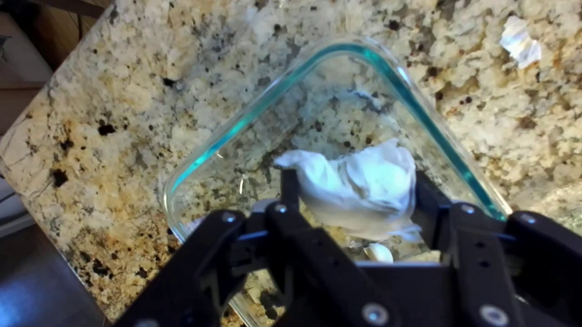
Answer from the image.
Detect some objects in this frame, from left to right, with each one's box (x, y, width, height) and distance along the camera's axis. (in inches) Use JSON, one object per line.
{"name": "clear glass container", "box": [164, 38, 346, 289], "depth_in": 8.8}
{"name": "white garlic clove", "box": [247, 288, 14, 16], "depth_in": 11.1}
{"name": "white garlic clove", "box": [364, 243, 30, 20], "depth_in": 8.8}

